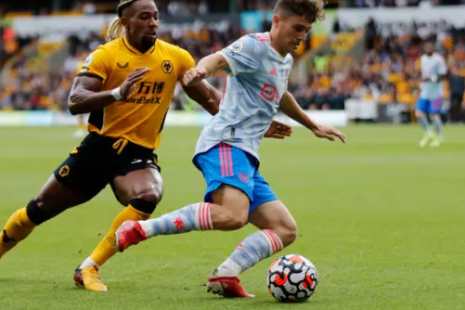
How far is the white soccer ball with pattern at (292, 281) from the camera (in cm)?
1356.2
